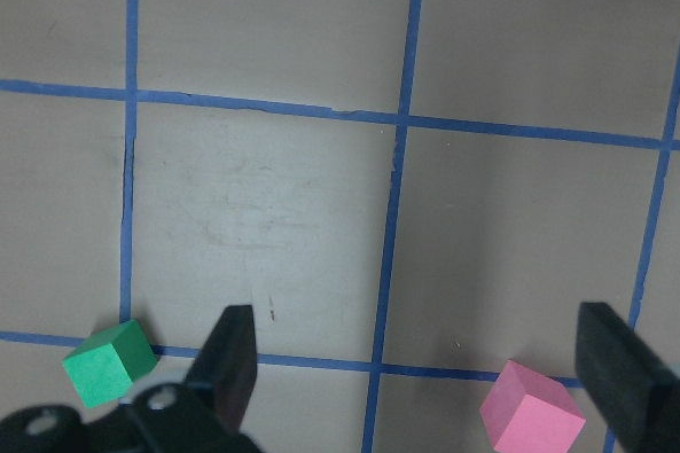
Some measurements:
(1) Suppose the green cube at [103, 366] is to be moved into the pink cube at [533, 420]'s column of the photo. Is the needed shift toward the right?
Solution: Yes.
(2) If this photo were rotated a quarter turn anticlockwise, which part would the pink cube at [533, 420] end up in, top or bottom?
Solution: Top.
